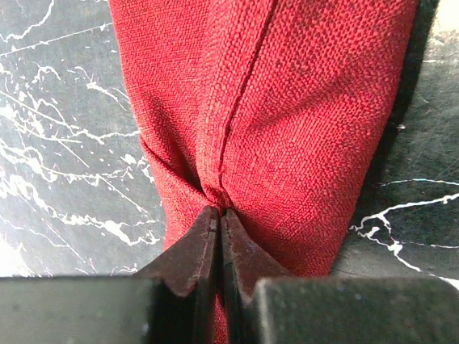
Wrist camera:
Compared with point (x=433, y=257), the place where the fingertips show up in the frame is higher.
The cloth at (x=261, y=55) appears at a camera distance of 89 millimeters.
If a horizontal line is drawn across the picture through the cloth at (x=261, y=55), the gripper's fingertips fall below it.
